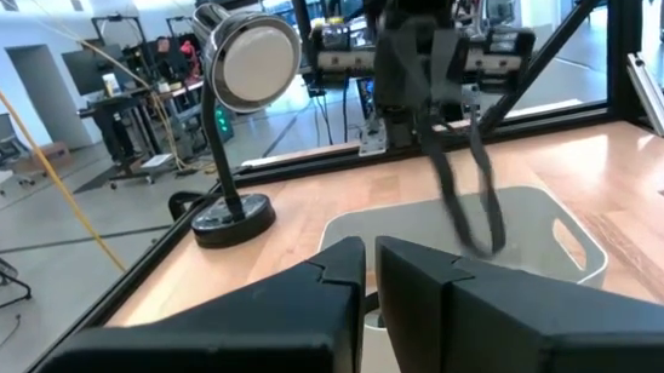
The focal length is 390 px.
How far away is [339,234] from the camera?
0.381 m

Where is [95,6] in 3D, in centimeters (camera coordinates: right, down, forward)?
(-269.7, -204.7, 436.3)

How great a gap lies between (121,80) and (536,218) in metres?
4.487

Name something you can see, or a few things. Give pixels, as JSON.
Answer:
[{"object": "black rubber band", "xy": [471, 190]}]

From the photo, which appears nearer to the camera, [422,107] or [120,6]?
[422,107]

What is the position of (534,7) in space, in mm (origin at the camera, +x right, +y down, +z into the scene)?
(1854, -1636, 3559)

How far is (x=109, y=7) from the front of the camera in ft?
14.397

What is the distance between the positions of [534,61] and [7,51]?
581.7 centimetres

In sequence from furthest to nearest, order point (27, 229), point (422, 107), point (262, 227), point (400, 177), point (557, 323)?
point (27, 229) → point (400, 177) → point (262, 227) → point (422, 107) → point (557, 323)

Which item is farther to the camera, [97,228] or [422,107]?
[97,228]

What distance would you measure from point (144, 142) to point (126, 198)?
742 mm

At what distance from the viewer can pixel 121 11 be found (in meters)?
4.425

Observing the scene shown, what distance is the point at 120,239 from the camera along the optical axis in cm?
292.9

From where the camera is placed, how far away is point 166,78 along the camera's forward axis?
4.152 metres

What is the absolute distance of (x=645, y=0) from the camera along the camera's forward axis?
57.8cm

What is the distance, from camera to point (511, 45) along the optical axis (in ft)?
1.081

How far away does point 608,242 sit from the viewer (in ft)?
1.236

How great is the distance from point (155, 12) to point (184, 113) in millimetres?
1308
